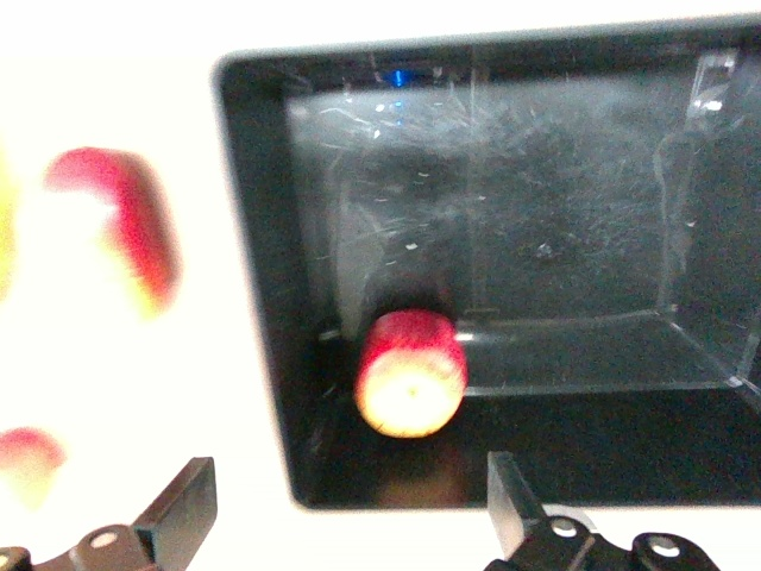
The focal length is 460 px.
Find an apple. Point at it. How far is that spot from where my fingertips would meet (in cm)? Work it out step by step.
Where the fingertips would meet: pixel (355, 464), depth ≈ 16.4 cm
Apple: pixel (410, 383), depth ≈ 26.9 cm
Forward = object depth - fingertip depth = 26.9 - 16.4 = 10.5 cm
Right of the fingertips ≈ 2.6 cm
Down from the fingertips ≈ -0.8 cm
Distance = √(forward² + right² + down²) = √(10.5² + 2.6² + (-0.8)²) = 10.8 cm
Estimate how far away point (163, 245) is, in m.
0.30
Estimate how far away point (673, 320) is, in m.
0.32
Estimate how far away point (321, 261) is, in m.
0.31
